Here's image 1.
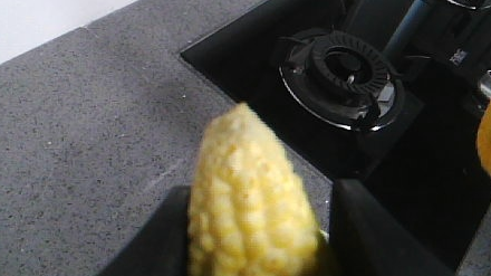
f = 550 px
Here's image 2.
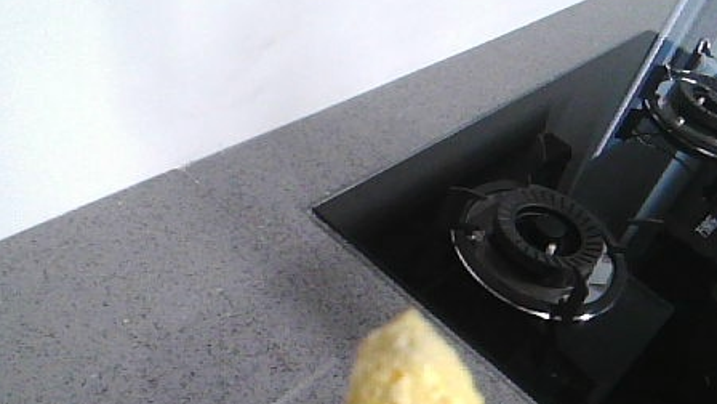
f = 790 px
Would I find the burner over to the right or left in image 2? Right
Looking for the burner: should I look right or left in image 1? Right
